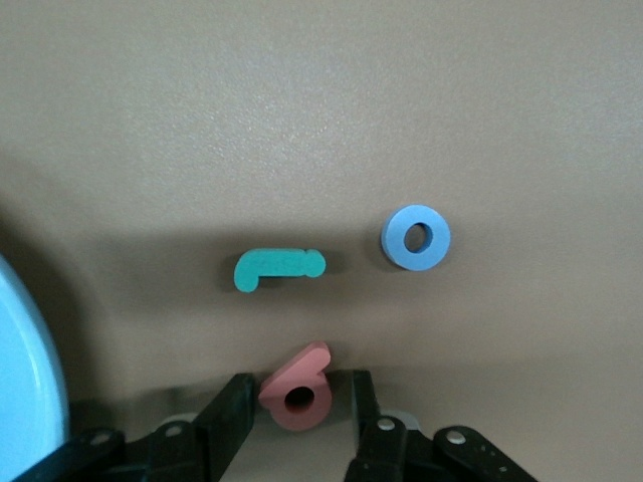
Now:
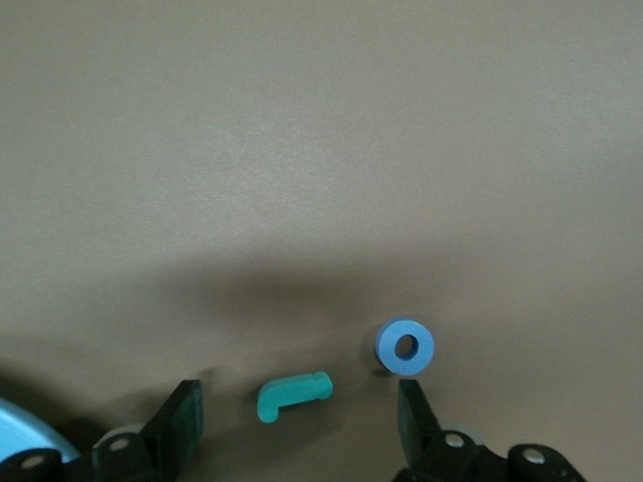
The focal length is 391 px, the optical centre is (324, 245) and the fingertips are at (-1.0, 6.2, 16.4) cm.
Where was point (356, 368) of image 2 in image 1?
[356, 253]
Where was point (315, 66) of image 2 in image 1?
out of view
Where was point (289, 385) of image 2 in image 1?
[275, 256]
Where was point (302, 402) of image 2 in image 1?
[288, 275]
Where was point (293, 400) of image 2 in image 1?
[278, 272]
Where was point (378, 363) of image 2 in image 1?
[382, 253]
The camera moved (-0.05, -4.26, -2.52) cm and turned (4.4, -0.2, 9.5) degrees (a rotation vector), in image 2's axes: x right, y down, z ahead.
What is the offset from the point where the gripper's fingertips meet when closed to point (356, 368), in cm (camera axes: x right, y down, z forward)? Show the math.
In image 1: (356, 253)
Lens distortion: small
Without the rotation = (356, 253) rotated by (-4.4, 0.2, -9.5) degrees = (361, 277)
Parallax in y = 277 − 368 = -91 px
Pixels from centre = 277 − 245 = 32 px
Depth = (focal length × move down − pixels from centre × move ahead) ÷ parallax = (391 × (-4.26) − 32 × (-2.52)) ÷ (-91) = (-1665.66 − (-80.64)) ÷ (-91) = -1585.02 ÷ (-91) = 17.4 cm
Right of the camera = (x − centre x) × depth ÷ focal length = (356 − 324) × 17.4 ÷ 391 = 1.4 cm
Down from the camera = (y − centre y) × depth ÷ focal length = (368 − 245) × 17.4 ÷ 391 = 5.5 cm
From the fingertips = (right, down, depth) − fingertips = (1.4, 5.5, 17.4) − (-1.0, 6.2, 16.4) = (2.4, -0.7, 1.0) cm
If I closed now, would that point be between the fingertips? maybe
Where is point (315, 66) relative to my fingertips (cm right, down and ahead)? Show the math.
In image 1: out of view, so can't triangulate
Depth ≈ 17.0 cm
Right of the camera = (x − centre x) × depth ÷ focal length = (315 − 324) × 17.0 ÷ 391 = -0.4 cm
Down from the camera = (y − centre y) × depth ÷ focal length = (66 − 245) × 17.0 ÷ 391 = -7.8 cm
From the fingertips = (right, down, depth) − fingertips = (-0.4, -7.8, 17.0) − (-1.0, 6.2, 16.4) = (0.6, -14.0, 0.6) cm
If I closed now, would that point be between the fingertips? no
